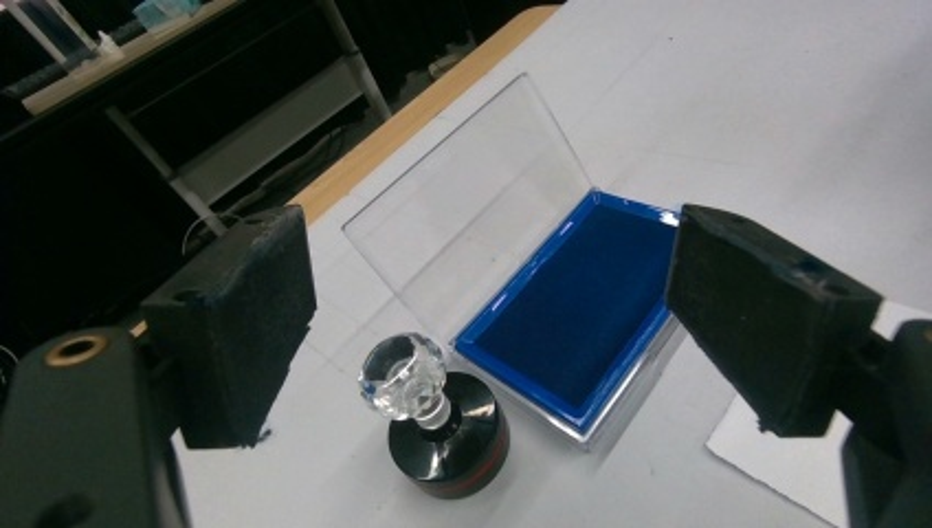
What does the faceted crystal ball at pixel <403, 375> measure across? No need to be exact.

It measures about 32 mm.

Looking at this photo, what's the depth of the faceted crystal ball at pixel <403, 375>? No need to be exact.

177 mm, roughly.

